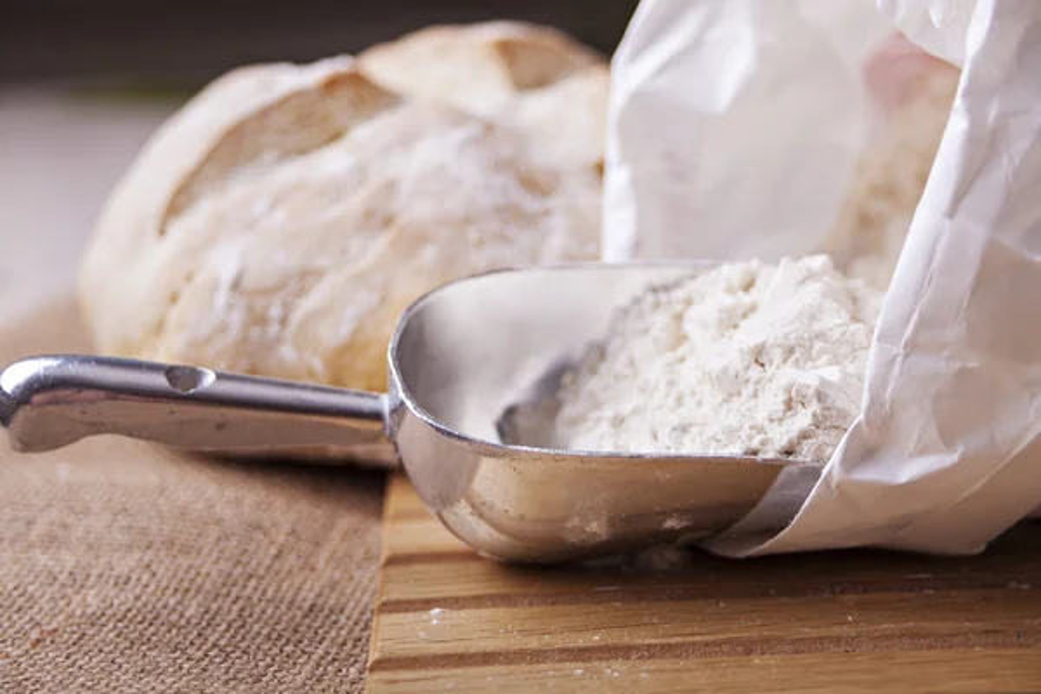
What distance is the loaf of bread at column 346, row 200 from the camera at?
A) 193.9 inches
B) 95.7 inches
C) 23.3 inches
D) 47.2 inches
C
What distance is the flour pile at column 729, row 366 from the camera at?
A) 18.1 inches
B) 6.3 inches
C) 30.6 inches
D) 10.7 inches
A
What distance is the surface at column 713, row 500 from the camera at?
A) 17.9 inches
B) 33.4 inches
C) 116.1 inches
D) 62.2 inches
A
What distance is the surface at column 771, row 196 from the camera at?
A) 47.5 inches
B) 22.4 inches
B
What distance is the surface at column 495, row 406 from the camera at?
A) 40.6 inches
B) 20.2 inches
B
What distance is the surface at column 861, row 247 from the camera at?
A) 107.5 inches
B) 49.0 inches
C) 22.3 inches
C
